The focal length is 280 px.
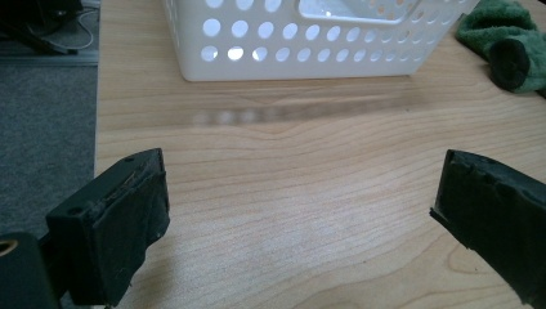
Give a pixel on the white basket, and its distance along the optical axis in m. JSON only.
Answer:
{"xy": [290, 39], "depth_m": 0.166}

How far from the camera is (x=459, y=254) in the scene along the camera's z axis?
13.6cm

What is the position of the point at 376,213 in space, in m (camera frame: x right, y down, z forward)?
(0.053, 0.030, 0.141)

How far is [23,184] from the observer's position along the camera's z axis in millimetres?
703

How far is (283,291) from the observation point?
0.11 meters

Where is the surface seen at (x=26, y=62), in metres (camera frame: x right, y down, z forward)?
(-0.852, -0.318, 0.961)

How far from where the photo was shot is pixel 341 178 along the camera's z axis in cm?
15.1

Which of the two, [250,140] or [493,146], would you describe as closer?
[250,140]

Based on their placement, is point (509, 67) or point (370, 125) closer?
point (370, 125)

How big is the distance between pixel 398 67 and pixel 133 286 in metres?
0.23

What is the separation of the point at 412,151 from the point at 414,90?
75 mm

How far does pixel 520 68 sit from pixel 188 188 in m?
0.31

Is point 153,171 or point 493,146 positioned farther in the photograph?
point 493,146

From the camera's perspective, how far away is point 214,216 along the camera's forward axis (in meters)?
0.12

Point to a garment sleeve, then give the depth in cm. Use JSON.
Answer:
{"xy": [505, 44], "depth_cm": 26.9}

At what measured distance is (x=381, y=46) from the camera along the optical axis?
0.645 ft

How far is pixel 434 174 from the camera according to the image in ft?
0.55

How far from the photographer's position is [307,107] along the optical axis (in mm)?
182

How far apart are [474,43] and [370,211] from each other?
0.29m
